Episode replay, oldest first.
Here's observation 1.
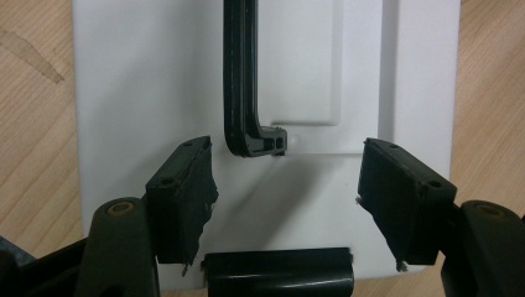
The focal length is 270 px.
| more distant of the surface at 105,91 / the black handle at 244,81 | The surface at 105,91 |
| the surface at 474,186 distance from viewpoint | 17 cm |
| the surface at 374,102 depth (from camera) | 13 cm |
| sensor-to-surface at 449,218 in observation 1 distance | 7 cm |
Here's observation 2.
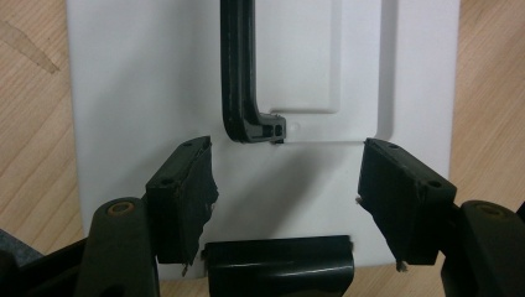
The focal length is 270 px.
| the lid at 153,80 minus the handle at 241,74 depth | 4 cm |
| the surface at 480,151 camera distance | 16 cm |
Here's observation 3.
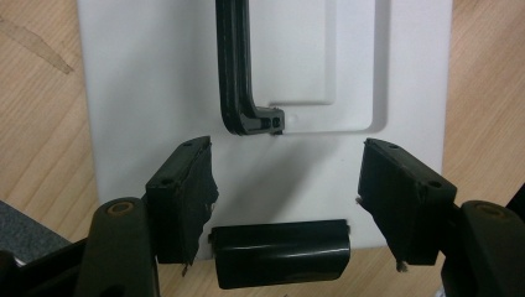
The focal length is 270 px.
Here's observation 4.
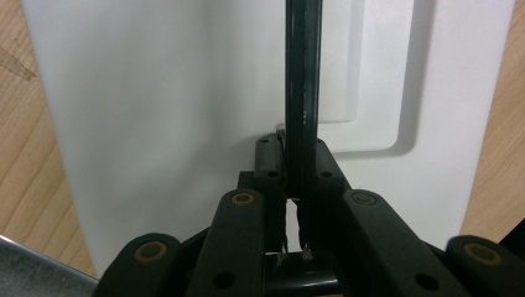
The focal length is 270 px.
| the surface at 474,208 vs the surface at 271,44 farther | The surface at 474,208 |
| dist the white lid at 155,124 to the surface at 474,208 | 18 cm |
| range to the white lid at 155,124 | 12 cm |
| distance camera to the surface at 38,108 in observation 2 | 13 cm |
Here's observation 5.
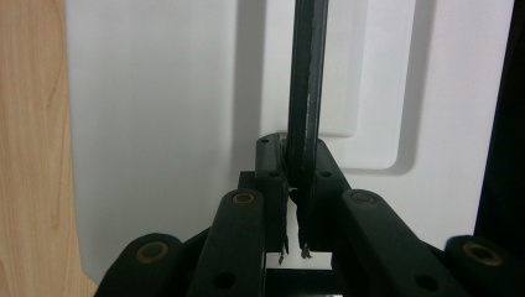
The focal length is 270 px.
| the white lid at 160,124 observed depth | 17 cm |
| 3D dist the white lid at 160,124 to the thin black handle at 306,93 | 12 cm |
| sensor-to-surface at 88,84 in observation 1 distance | 12 cm |
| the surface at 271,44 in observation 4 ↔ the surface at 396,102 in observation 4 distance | 6 cm |
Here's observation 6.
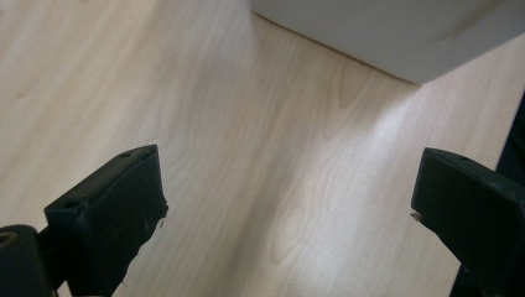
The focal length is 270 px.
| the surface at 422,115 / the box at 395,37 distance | 7 cm |
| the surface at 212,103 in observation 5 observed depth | 17 cm |
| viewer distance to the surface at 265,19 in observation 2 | 12 cm |
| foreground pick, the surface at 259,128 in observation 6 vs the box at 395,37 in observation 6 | The box at 395,37 in observation 6 |
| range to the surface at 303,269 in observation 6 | 20 cm |
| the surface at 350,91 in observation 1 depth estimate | 13 cm |
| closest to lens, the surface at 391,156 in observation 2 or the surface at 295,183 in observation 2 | The surface at 391,156 in observation 2 |
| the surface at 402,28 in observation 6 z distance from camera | 16 cm |
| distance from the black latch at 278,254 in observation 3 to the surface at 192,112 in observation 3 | 8 cm |
